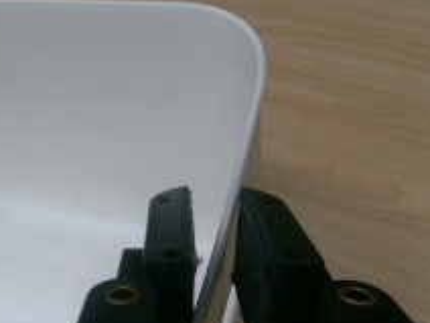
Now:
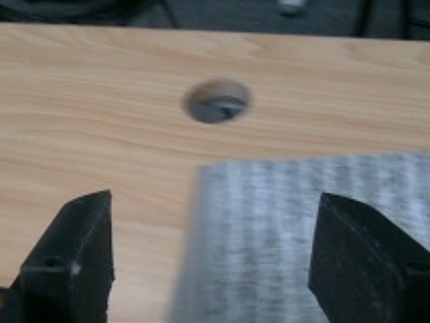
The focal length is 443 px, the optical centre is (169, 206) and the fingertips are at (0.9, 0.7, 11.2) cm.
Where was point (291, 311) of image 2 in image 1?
out of view
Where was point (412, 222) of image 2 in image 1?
out of view
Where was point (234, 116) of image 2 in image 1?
out of view
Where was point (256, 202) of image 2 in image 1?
out of view
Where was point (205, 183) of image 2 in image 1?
out of view
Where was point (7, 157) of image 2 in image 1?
[277, 65]
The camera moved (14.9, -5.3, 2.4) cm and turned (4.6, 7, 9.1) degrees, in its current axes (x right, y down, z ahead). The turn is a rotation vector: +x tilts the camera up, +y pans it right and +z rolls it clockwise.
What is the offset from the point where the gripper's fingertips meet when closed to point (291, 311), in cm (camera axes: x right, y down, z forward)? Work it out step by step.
Same point in image 1: out of view, so can't triangulate
Depth by eye: about 20.2 cm
Right of the camera = (x - centre x) * depth / focal length = (291 - 169) * 20.2 / 443 = 5.6 cm
Down from the camera = (y - centre y) * depth / focal length = (311 - 206) * 20.2 / 443 = 4.8 cm
Offset = (right, down, depth) - fingertips = (5.6, 4.8, 20.2) - (0.9, 0.7, 11.2) = (4.7, 4.1, 9.0) cm
If I closed now, would that point be between the fingertips? no
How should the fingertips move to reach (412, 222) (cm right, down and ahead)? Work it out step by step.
Same point in image 1: out of view, so can't triangulate
Depth by eye: about 21.4 cm
Right of the camera = (x - centre x) * depth / focal length = (412 - 169) * 21.4 / 443 = 11.7 cm
Down from the camera = (y - centre y) * depth / focal length = (222 - 206) * 21.4 / 443 = 0.8 cm
Offset = (right, down, depth) - fingertips = (11.7, 0.8, 21.4) - (0.9, 0.7, 11.2) = (10.8, 0.1, 10.2) cm
If I closed now, would that point be between the fingertips? no
